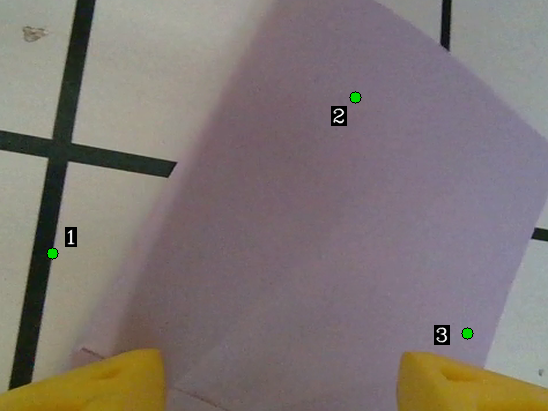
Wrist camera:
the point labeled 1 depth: 9 cm
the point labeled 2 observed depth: 13 cm
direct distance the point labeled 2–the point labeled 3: 8 cm
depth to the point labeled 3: 13 cm
